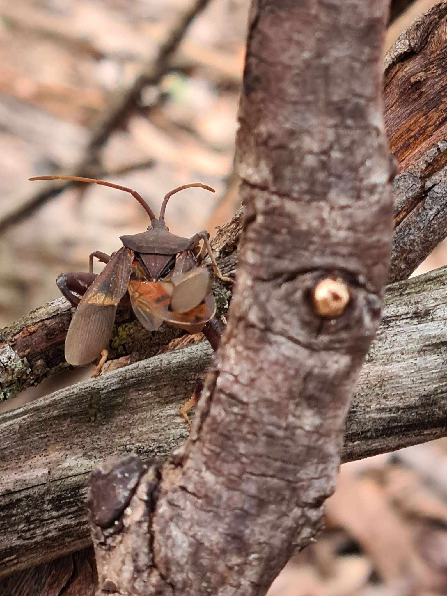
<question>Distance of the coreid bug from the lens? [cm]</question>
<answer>11.8</answer>
